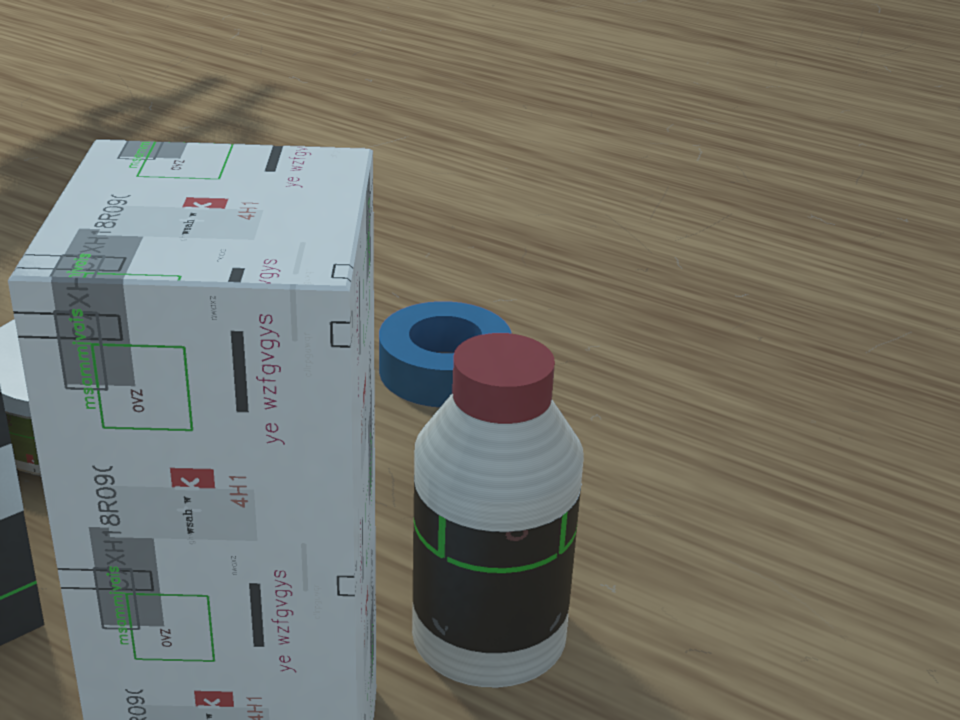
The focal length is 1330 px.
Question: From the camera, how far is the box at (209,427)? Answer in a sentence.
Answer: It's roughly 28cm from the lens.

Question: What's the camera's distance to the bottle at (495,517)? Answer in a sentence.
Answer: I'd estimate 39cm.

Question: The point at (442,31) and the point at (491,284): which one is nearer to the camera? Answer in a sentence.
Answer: The nearer one is the point at (491,284).

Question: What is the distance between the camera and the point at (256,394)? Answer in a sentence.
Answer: I'd estimate 28cm.

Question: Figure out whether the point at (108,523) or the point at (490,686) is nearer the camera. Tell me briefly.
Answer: Looks like the point at (108,523).

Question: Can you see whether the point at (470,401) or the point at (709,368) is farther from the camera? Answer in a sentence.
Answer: The more distant is the point at (709,368).

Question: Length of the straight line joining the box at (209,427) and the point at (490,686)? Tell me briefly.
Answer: approx 18cm

